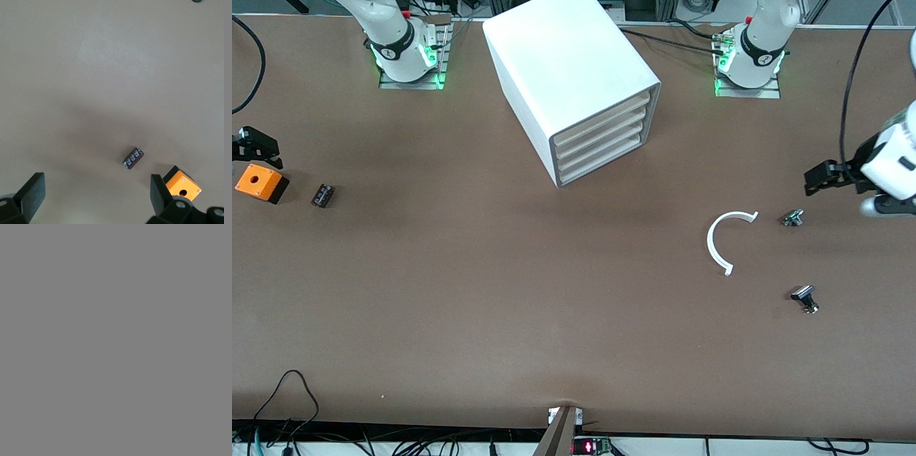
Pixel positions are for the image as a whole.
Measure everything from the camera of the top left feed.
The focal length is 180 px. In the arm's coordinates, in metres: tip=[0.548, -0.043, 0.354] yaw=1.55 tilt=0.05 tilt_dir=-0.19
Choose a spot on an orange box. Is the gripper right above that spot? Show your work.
Orange box: pixel (182, 184)
Where the gripper would land: (107, 113)
Offset right in the image ~ 0.202 m
Offset up in the image ~ -0.191 m
Image right, in the arm's axes = (cos(yaw), sin(yaw)) = (cos(1.55), sin(1.55)) = (0.021, 1.000)
Image up, in the arm's axes = (-sin(yaw), cos(yaw)) = (-1.000, 0.021)
Move = offset right * image right + offset up * image up = 0.202 * (0.021, 1.000) + (-0.191) * (-1.000, 0.021) = (0.195, 0.198) m
Goal = tip + move = (0.548, -0.043) + (0.195, 0.198) = (0.743, 0.155) m
Distance to move = sqrt(0.195**2 + 0.198**2) = 0.278 m
Lined up (within 0.02 m)? 0.278 >= 0.02, so no
